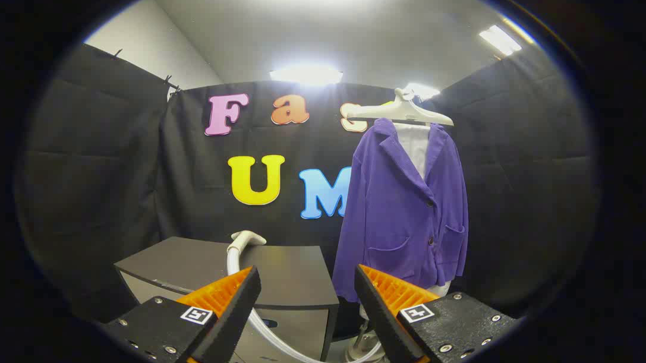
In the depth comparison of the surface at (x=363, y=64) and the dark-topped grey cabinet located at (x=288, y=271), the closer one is the dark-topped grey cabinet located at (x=288, y=271).
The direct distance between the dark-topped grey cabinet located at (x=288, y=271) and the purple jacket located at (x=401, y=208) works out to 336 mm.
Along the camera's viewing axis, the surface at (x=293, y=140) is 1071 mm out.
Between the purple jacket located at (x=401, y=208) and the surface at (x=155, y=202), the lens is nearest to the purple jacket located at (x=401, y=208).
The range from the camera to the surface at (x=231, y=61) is 1824 mm.
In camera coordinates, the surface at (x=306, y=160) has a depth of 1066 mm.
